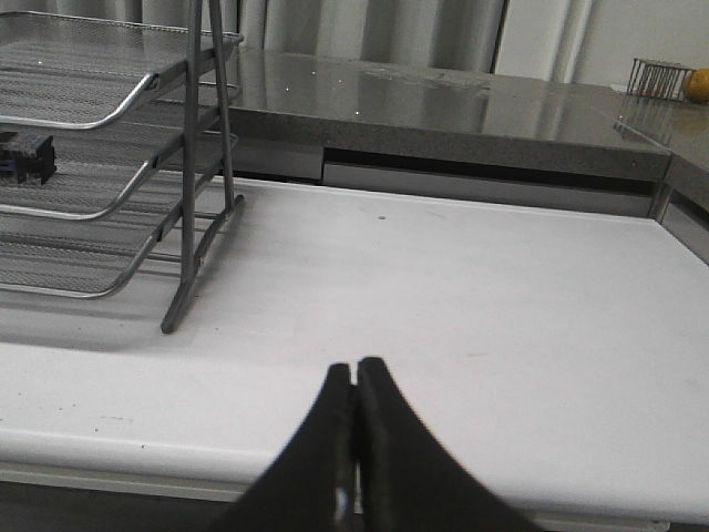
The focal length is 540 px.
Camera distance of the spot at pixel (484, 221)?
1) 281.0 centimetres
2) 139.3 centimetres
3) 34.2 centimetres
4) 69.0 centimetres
4
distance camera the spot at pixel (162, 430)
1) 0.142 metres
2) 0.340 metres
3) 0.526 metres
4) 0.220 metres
2
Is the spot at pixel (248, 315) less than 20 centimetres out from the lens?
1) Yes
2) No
2
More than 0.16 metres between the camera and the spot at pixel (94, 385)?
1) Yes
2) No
1
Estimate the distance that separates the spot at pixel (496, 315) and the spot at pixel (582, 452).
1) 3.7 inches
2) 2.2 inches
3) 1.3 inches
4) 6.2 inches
4
